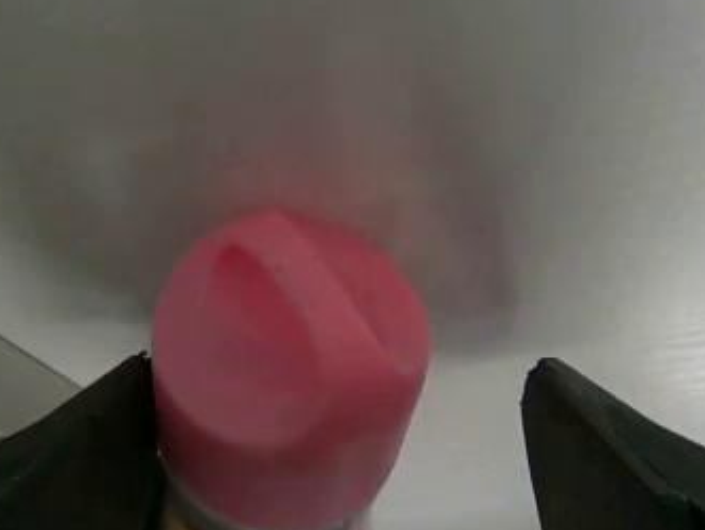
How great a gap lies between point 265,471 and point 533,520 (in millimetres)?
152

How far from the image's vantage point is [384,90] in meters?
0.114

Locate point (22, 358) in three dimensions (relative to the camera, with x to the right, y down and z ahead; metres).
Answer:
(-0.069, 0.020, 0.176)

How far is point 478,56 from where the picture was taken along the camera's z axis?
0.108 meters

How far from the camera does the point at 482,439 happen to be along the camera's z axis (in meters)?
0.203

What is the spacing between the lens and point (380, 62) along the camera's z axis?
0.110m

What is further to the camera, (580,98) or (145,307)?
(145,307)

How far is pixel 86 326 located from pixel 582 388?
0.098 metres

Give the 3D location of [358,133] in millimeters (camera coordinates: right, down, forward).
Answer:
(1, -19, 121)

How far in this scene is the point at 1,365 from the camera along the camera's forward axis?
0.171 meters

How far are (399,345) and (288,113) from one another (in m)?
0.037

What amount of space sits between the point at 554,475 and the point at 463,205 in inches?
1.71

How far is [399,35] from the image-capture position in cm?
10.6

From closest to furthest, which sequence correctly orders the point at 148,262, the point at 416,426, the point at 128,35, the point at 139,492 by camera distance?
the point at 128,35
the point at 139,492
the point at 148,262
the point at 416,426

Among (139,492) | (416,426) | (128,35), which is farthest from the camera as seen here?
(416,426)

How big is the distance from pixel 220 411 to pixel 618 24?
7.3cm

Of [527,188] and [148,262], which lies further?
[148,262]

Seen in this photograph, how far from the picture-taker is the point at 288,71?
11.2 cm

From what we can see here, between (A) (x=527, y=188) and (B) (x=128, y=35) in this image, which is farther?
(A) (x=527, y=188)

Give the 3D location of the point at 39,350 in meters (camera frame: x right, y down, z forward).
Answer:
(-0.066, 0.018, 0.177)

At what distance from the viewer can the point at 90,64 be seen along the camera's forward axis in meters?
0.112

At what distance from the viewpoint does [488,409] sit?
0.190 metres
